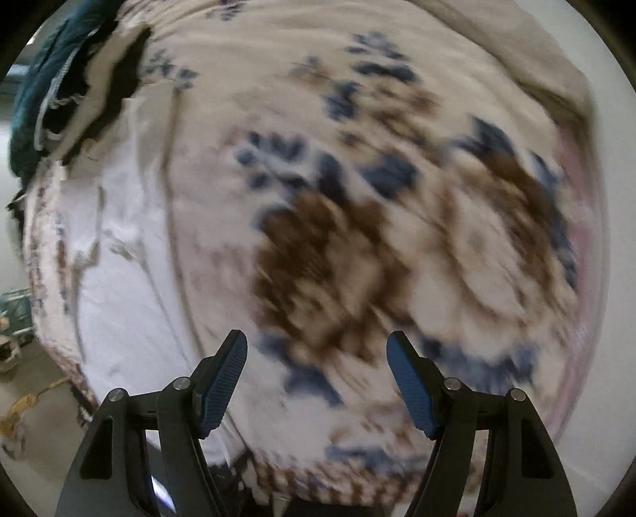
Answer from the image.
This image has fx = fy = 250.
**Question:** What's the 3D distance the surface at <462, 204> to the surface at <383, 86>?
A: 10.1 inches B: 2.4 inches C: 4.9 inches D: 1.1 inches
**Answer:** C

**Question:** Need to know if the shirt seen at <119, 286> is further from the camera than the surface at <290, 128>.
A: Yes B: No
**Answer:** A

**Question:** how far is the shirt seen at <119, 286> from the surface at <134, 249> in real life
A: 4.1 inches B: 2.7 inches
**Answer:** B

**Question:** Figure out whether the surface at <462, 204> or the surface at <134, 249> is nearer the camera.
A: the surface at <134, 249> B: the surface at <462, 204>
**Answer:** B

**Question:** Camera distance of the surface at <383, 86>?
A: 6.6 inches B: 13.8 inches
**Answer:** A

